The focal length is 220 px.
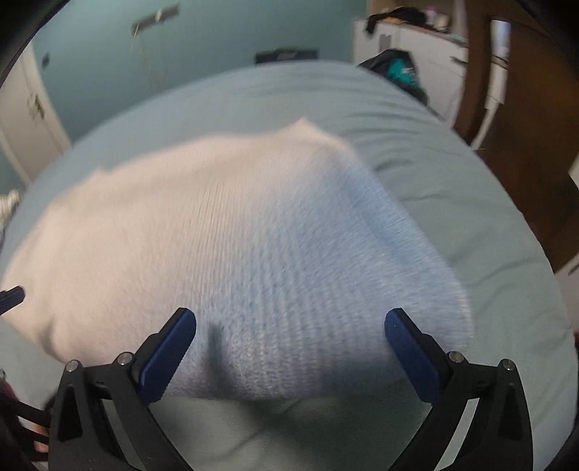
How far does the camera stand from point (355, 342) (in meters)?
0.117

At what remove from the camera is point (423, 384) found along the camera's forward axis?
6.4 cm

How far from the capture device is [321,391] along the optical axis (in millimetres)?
106

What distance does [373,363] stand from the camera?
11.0 cm

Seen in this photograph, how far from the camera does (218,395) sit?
10.4cm

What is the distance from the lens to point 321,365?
11.1 cm

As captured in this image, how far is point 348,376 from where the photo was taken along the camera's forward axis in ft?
0.355
